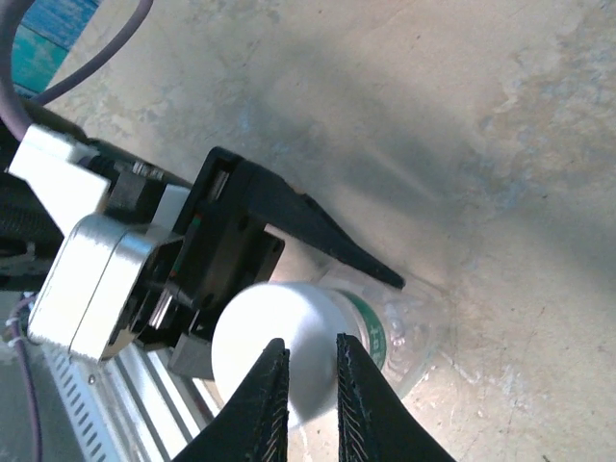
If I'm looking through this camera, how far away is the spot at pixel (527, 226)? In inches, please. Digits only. 8.8
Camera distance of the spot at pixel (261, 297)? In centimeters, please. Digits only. 10.6
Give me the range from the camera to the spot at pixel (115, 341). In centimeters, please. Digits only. 11.1
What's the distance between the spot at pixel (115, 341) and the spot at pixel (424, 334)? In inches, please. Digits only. 7.3
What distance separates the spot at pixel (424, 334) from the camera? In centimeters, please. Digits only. 23.7
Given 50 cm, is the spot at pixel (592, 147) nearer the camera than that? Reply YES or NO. YES.
